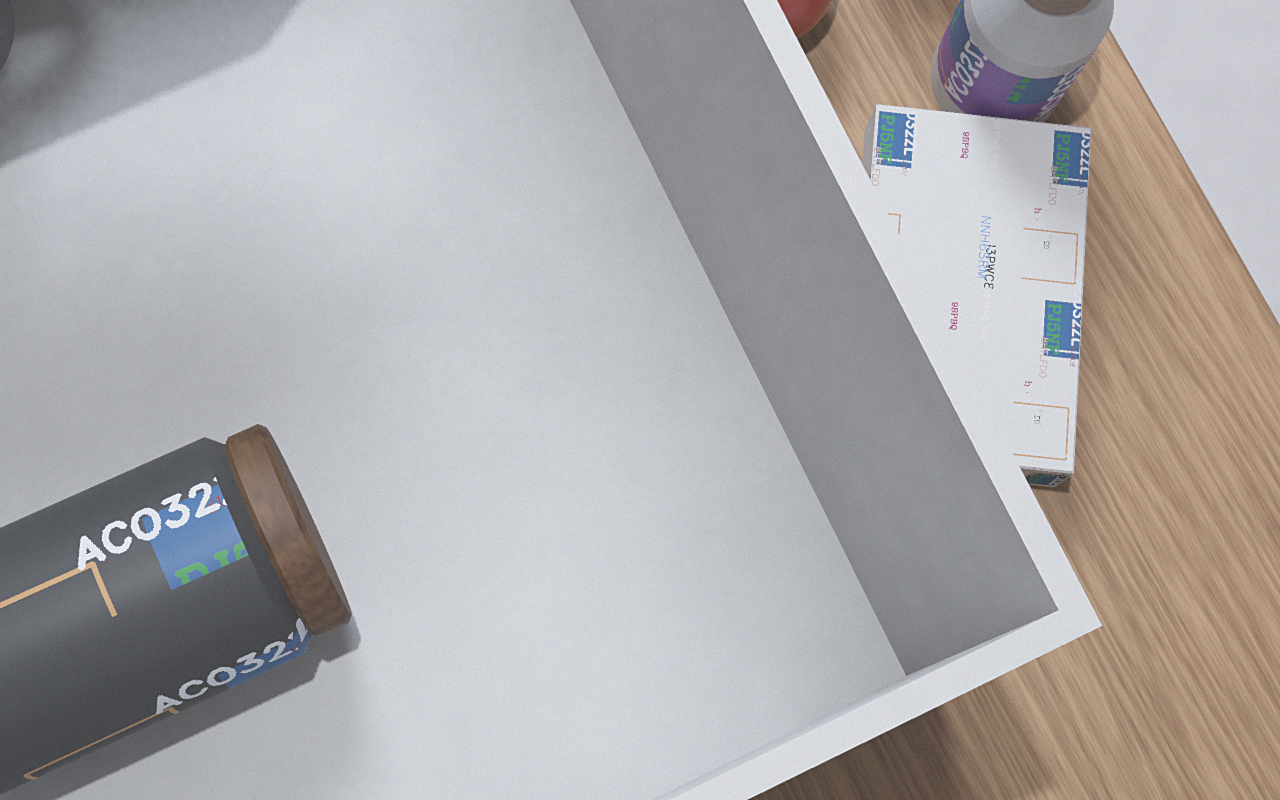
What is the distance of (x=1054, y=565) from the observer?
0.497 metres

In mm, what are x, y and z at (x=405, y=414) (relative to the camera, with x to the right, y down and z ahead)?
(-87, 5, 719)

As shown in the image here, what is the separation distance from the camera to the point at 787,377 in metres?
0.679

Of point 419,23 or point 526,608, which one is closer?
point 526,608

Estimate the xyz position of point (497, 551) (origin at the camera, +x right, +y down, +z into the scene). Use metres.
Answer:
(-0.052, 0.055, 0.710)

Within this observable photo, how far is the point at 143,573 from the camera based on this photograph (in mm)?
621

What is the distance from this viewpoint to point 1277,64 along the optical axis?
1.526 metres

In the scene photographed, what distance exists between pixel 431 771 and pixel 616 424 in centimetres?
14.2

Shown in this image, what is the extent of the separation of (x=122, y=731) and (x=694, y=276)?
0.264 metres

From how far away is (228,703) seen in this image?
694mm

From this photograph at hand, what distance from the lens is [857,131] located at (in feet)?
2.475

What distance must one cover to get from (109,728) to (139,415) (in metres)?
0.129

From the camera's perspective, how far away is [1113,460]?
73.1cm

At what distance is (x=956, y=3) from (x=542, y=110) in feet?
0.557

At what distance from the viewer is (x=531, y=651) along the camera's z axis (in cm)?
70.2

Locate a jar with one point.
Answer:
(154, 598)

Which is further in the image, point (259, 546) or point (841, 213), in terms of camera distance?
point (259, 546)

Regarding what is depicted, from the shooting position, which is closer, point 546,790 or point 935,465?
point 935,465
